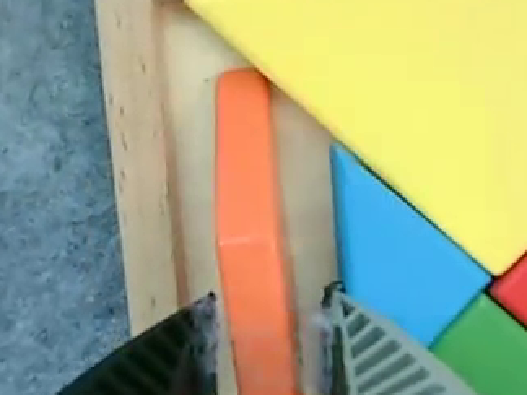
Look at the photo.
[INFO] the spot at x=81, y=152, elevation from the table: 0.0in.
